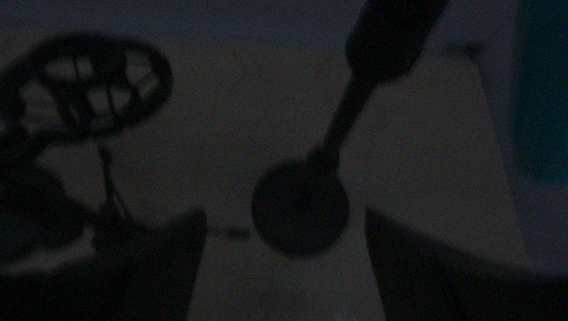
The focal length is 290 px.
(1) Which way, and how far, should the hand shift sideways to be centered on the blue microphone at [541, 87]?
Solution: 8.0 cm right
